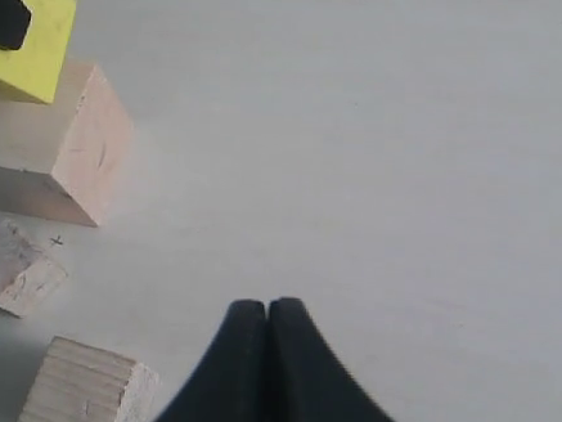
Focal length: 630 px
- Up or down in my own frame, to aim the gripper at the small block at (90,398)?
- down
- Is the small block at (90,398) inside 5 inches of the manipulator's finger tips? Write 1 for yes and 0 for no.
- 0
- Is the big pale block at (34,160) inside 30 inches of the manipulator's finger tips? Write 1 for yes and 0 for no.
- 1
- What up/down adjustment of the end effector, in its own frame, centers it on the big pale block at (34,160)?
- 1.9 inches down
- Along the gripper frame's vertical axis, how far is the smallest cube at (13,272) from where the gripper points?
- 4.5 inches down
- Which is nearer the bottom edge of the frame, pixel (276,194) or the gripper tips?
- the gripper tips
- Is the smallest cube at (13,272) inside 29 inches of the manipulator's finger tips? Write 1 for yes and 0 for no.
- 1
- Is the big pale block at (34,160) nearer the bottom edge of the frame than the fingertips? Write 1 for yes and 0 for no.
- 0
